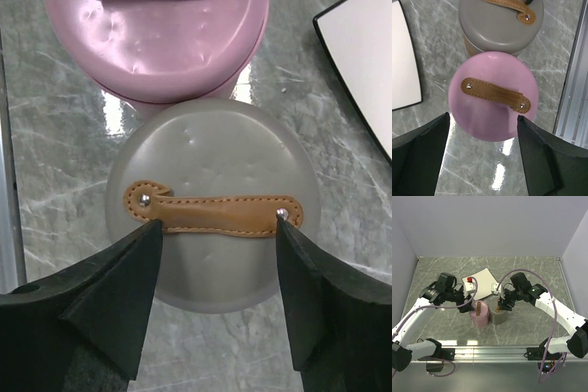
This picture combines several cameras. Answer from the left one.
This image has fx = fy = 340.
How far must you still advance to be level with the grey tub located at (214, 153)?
1.2 in
